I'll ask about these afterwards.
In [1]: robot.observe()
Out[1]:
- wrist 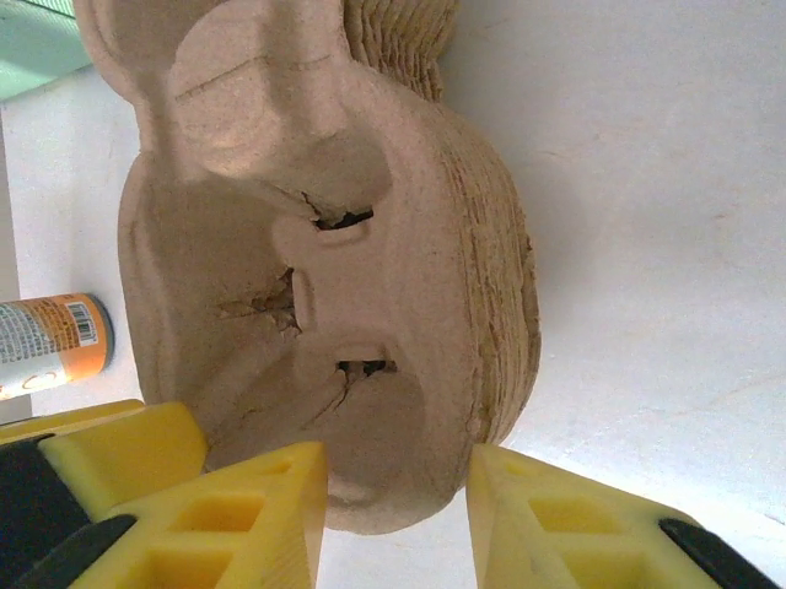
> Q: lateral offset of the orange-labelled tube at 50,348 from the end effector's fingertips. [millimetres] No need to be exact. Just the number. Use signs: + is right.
-192
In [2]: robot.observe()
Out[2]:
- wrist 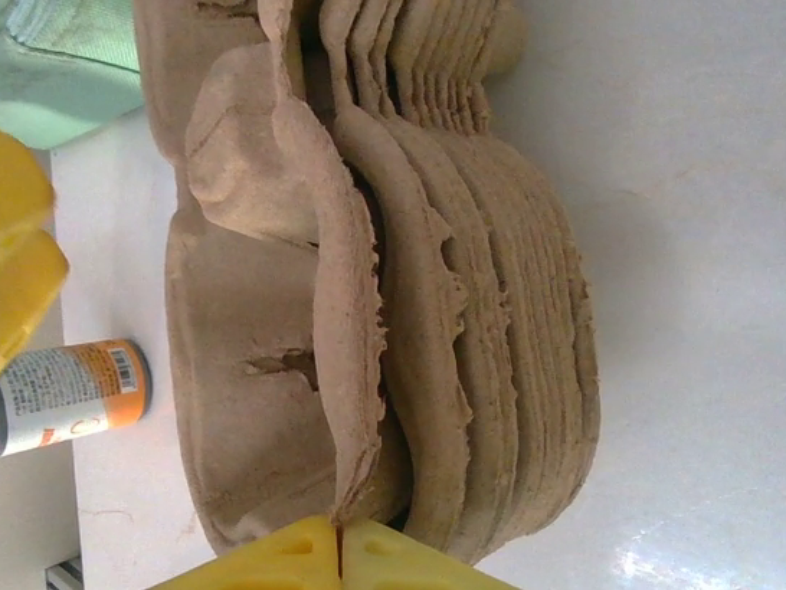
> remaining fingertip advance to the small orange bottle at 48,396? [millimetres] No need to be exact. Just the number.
182
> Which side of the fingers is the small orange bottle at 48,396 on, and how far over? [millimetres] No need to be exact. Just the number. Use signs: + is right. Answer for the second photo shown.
-153
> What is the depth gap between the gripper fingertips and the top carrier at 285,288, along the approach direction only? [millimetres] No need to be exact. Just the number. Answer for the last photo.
77
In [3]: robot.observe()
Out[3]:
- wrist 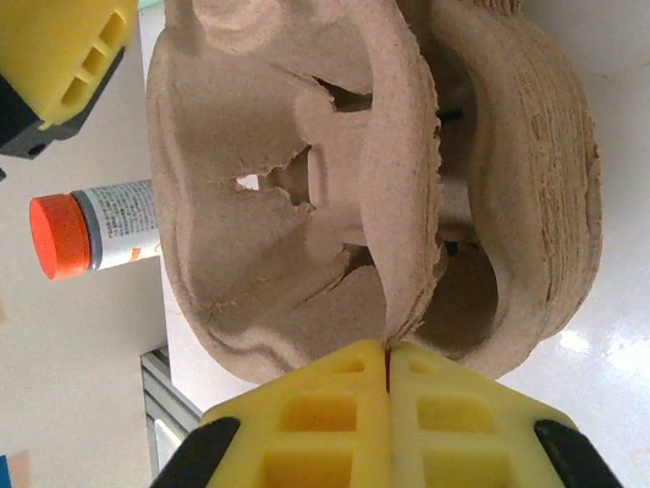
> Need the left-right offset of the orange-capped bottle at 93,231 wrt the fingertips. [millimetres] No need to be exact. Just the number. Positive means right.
-177
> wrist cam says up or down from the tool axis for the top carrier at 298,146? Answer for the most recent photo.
up
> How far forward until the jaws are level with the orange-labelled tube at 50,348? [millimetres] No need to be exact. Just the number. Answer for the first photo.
153
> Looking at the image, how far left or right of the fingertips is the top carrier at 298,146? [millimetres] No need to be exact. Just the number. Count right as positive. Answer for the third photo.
-31
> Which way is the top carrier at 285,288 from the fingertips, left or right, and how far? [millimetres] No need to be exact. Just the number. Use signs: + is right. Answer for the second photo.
-15
